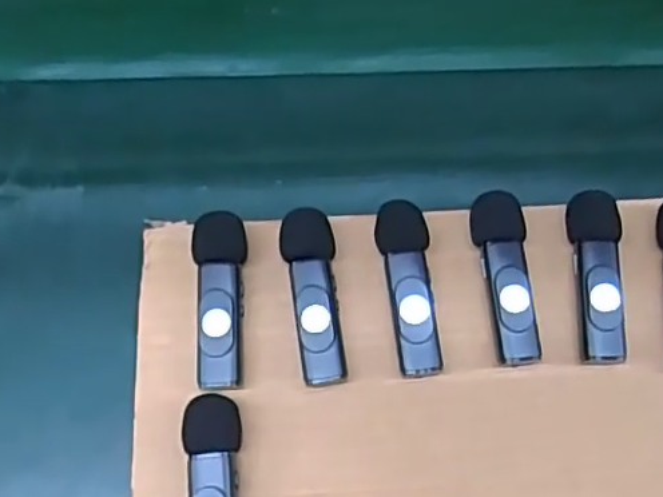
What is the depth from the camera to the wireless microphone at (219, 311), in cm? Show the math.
Edges: (219, 210), (219, 389)
True size parallel to the image plane ≈ 6.5 cm
Size in pixels = 389 − 210 = 179 px
Focal length ≈ 770 px
Depth = focal length × true size / size in pixels = 770 × 6.5 / 179 = 28.0 cm
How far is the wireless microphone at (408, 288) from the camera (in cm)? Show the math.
Edges: (394, 200), (424, 376)
True size parallel to the image plane ≈ 6.6 cm
Size in pixels = √((424 − 394)² + (376 − 200)²) = 179 px
Depth = focal length × true size / size in pixels = 770 × 6.6 / 179 = 28.4 cm
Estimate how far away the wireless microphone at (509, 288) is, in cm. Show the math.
Edges: (491, 191), (516, 365)
True size parallel to the image plane ≈ 6.5 cm
Size in pixels = √((516 − 491)² + (365 − 191)²) = 176 px
Depth = focal length × true size / size in pixels = 770 × 6.5 / 176 = 28.4 cm
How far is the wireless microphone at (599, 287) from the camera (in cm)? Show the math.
Edges: (592, 190), (598, 363)
True size parallel to the image plane ≈ 6.4 cm
Size in pixels = √((598 − 592)² + (363 − 190)²) = 173 px
Depth = focal length × true size / size in pixels = 770 × 6.4 / 173 = 28.5 cm
